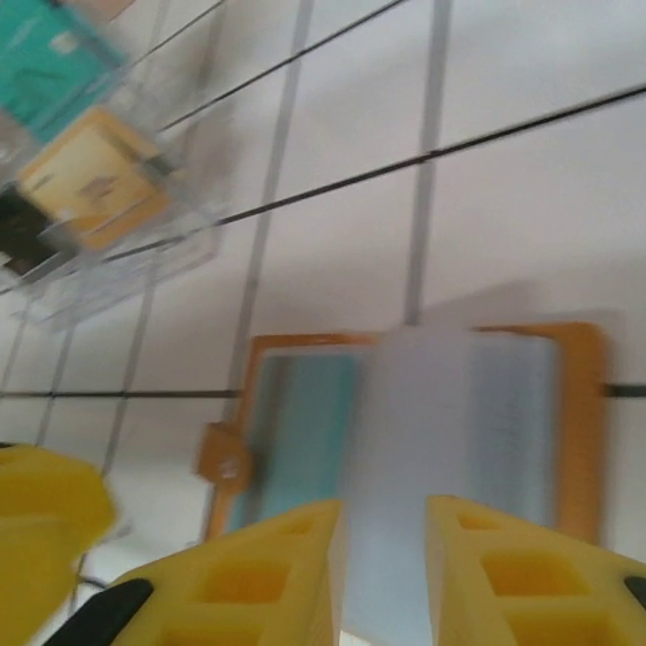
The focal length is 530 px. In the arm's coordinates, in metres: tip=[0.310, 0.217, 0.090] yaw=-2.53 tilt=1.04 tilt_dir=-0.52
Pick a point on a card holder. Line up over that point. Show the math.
Card holder: pixel (516, 404)
Going straight down, the gripper lands at: (549, 540)
Gap right in the image: about 0.001 m
Gap up in the image: about 0.037 m
Image right, in the arm's axes = (cos(yaw), sin(yaw)) = (cos(-2.53), sin(-2.53)) = (-0.819, -0.574)
Image up, in the arm's axes = (-sin(yaw), cos(yaw)) = (0.574, -0.819)
Move = gap right * image right + gap up * image up = 0.001 * (-0.819, -0.574) + 0.037 * (0.574, -0.819) = (0.020, -0.031) m
Target = tip + move = (0.310, 0.217) + (0.020, -0.031) = (0.330, 0.186) m
Distance to move = sqrt(0.020^2 + (-0.031)^2) = 0.037 m
Lined up before moving (within 0.02 m)? 0.037 >= 0.02, so no
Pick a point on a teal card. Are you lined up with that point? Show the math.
Teal card: pixel (300, 417)
Going straight down, the gripper lands at: (549, 540)
Gap right in the image: about -0.087 m
Gap up in the image: about 0.049 m
Image right, in the arm's axes = (cos(yaw), sin(yaw)) = (cos(-2.53), sin(-2.53)) = (-0.819, -0.574)
Image up, in the arm's axes = (-sin(yaw), cos(yaw)) = (0.574, -0.819)
Move = gap right * image right + gap up * image up = -0.087 * (-0.819, -0.574) + 0.049 * (0.574, -0.819) = (0.099, 0.010) m
Target = tip + move = (0.310, 0.217) + (0.099, 0.010) = (0.409, 0.227) m
Distance to move = sqrt(0.099^2 + 0.010^2) = 0.100 m
Lined up (within 0.02 m)? 0.100 >= 0.02, so no
